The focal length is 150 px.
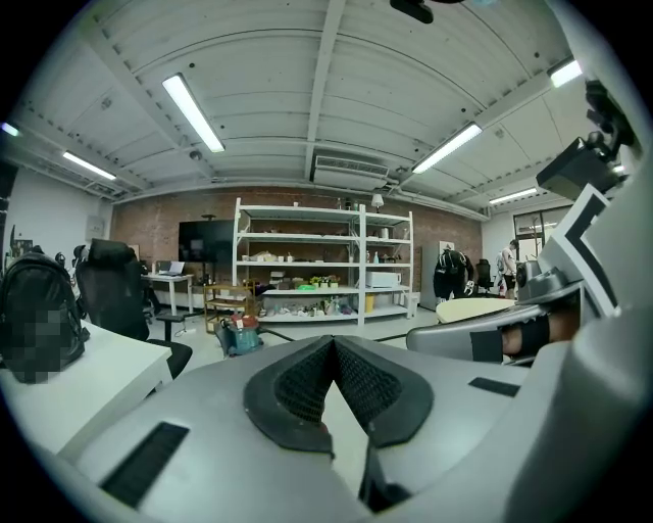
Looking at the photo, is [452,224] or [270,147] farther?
[452,224]

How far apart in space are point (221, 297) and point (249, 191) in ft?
6.921

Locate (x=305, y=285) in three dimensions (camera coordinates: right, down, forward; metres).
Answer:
(-0.390, 0.393, 2.415)

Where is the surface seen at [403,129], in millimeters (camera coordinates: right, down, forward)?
(1007, -1810, 1618)

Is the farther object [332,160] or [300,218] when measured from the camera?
[300,218]

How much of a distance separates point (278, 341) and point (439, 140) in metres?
3.634

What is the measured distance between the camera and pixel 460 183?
2.647 metres

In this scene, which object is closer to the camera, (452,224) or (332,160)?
(332,160)

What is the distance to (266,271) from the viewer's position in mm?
2710

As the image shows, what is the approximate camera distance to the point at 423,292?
129.75 inches

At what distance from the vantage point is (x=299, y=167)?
2660mm

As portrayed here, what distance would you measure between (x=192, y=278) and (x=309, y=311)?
243.3 cm

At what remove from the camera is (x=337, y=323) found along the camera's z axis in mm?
2473

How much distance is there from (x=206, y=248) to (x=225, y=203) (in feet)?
3.282

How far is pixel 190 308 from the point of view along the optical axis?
2.257 metres

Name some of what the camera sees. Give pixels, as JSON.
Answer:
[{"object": "bag", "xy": [36, 307]}]

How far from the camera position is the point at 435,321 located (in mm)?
2429

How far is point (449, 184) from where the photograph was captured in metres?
2.809
